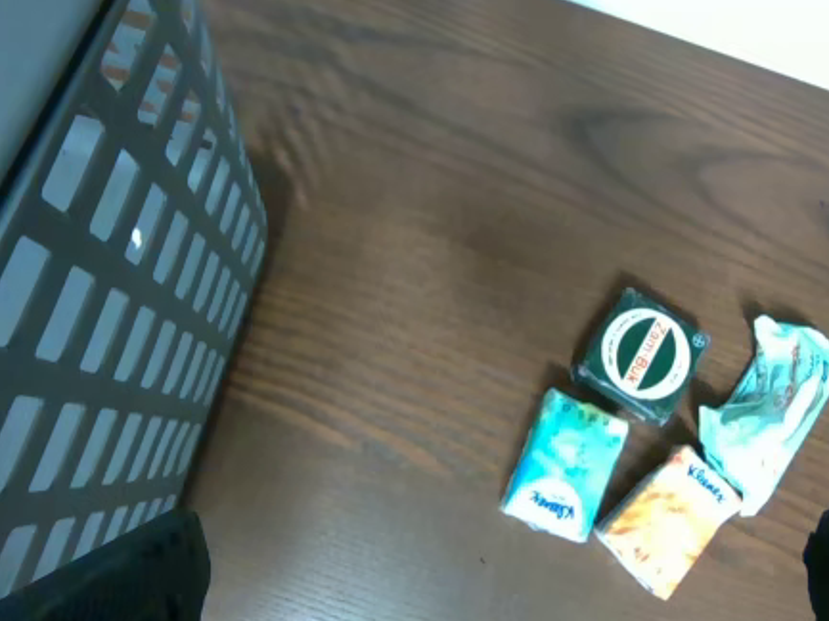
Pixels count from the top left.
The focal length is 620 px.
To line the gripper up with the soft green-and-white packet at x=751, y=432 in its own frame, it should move 15cm to the right and 14cm down.
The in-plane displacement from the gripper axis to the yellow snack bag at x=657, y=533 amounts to 9cm to the right and 19cm down.
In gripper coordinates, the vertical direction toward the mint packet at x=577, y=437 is down.
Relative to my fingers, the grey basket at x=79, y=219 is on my left.
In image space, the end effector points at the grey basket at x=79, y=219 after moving up.
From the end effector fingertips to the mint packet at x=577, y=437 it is 27cm.
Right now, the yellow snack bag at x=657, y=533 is 28cm from the gripper tips.
